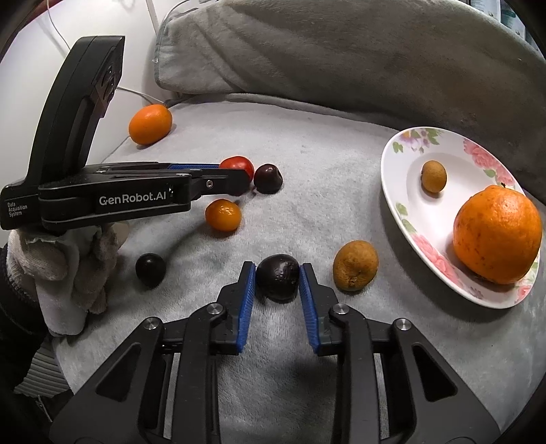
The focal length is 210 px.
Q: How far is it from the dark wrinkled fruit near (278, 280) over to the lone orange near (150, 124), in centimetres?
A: Approx. 29.4 centimetres
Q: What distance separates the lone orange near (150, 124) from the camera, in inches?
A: Approx. 10.1 inches
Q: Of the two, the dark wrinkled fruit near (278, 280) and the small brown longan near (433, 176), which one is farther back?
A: The small brown longan
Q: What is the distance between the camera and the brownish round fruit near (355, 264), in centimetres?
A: Approx. 10.5 centimetres
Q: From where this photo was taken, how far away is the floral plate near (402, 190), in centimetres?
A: Approx. 13.2 centimetres
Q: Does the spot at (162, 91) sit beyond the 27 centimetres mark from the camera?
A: Yes
